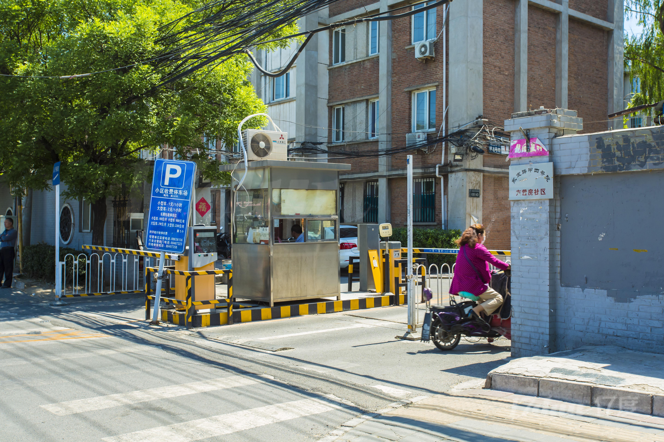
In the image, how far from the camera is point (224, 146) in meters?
21.6

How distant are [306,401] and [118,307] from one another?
8469 mm

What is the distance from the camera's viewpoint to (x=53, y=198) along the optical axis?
24.8 meters

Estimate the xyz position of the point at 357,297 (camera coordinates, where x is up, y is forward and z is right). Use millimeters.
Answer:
(-1726, 13398, 573)

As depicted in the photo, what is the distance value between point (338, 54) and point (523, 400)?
22614mm

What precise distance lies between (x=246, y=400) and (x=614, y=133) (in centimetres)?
526

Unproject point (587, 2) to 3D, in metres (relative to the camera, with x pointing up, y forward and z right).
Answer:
(9.29, 25.28, 10.87)

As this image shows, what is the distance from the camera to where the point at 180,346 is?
29.4ft

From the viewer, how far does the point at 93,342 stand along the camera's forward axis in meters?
9.23

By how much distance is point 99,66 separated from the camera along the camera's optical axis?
13.9 meters

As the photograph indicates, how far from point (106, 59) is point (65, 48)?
1020 mm

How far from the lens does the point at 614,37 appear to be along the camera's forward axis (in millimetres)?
26094

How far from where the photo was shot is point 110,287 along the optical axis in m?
15.6

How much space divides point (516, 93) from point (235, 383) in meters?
18.9

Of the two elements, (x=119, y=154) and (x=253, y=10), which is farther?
(x=119, y=154)

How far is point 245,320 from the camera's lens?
11.2m

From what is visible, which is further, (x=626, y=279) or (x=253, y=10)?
(x=253, y=10)

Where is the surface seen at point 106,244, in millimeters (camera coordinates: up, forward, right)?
(-830, 21359, -8086)

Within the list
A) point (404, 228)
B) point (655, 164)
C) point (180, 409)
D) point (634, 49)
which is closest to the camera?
point (180, 409)

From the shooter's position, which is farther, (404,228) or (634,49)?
(634,49)

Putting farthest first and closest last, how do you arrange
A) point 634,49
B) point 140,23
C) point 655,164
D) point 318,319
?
point 634,49
point 140,23
point 318,319
point 655,164

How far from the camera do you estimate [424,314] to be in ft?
34.8

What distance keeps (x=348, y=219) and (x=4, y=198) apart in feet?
58.2
